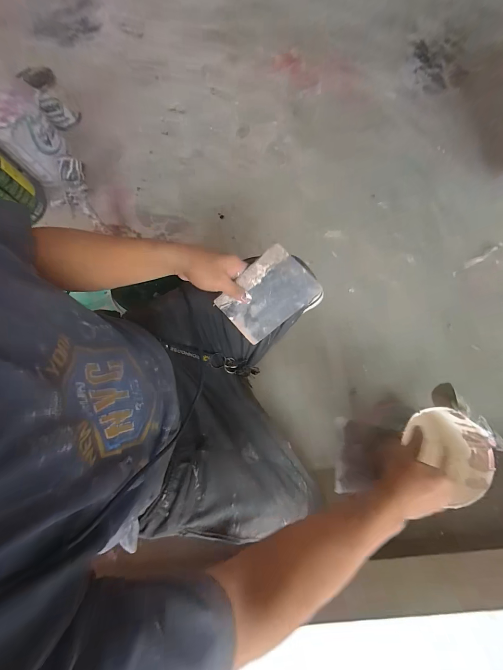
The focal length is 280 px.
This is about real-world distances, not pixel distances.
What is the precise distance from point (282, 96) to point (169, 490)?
124.3 centimetres

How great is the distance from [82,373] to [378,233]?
0.817 m

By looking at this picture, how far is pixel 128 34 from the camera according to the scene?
107.4 cm

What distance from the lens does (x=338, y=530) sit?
12.89 inches

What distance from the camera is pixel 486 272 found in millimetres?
781

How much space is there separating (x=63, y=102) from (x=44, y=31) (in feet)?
1.434

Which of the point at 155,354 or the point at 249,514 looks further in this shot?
the point at 249,514

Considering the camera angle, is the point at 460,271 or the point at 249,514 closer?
the point at 249,514

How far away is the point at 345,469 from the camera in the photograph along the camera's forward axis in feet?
1.440

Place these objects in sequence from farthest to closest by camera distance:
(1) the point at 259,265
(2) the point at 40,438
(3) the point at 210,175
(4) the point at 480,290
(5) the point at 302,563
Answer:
(3) the point at 210,175 → (4) the point at 480,290 → (1) the point at 259,265 → (5) the point at 302,563 → (2) the point at 40,438

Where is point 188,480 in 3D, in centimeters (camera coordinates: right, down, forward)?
(-10.2, 23.6, 45.2)

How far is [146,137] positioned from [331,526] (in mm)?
1260

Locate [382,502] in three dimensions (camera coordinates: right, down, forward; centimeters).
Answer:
(16.2, 20.7, 34.5)

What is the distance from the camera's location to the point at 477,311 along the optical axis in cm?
76.7

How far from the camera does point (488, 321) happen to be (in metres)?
0.752

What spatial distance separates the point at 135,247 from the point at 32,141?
817 mm

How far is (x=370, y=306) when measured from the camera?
798 mm

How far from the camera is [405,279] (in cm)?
80.2

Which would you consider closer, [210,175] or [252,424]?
[252,424]

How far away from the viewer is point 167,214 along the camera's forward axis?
0.892m

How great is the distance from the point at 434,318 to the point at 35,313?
2.901ft

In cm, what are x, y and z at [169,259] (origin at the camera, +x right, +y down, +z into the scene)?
(-10.7, -9.9, 36.5)

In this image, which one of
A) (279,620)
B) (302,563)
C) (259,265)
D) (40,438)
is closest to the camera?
(40,438)
